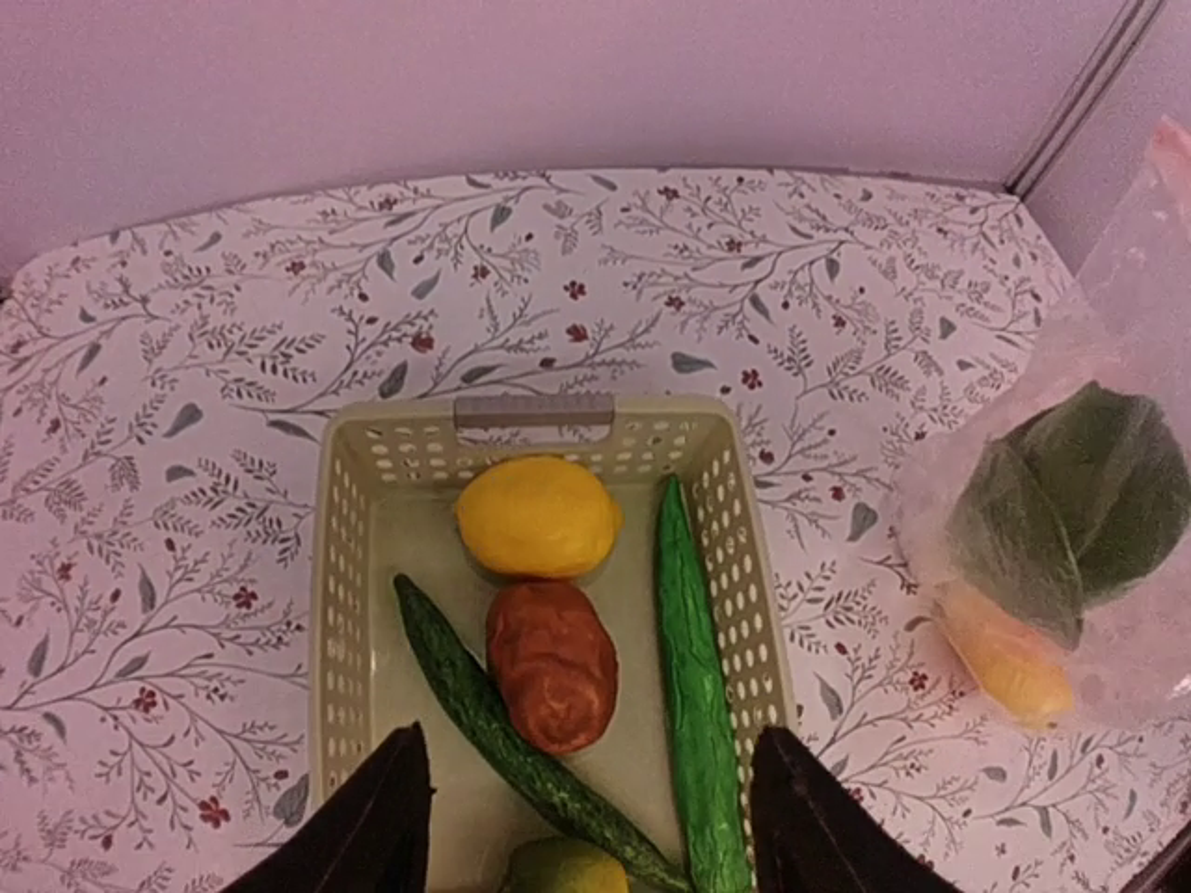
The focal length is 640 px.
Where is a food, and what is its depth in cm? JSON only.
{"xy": [540, 516], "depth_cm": 31.2}
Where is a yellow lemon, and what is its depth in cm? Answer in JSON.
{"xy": [1011, 659], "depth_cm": 29.3}
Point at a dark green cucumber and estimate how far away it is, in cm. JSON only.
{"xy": [700, 739], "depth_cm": 29.7}
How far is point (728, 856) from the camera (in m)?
0.26
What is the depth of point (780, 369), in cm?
44.6
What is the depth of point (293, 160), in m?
0.45
